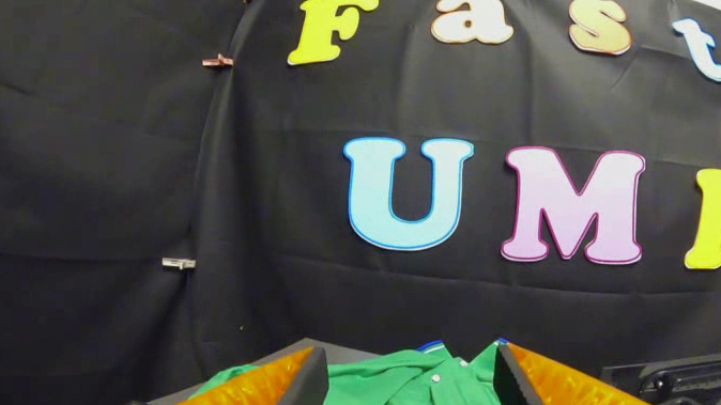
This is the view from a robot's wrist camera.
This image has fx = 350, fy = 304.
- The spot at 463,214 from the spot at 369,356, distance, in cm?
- 49.9 centimeters
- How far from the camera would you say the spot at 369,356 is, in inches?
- 17.3 inches
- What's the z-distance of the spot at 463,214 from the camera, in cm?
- 82.3 centimeters
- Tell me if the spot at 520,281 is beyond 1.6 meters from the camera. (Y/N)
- N
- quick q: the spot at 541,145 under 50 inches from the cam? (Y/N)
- Y
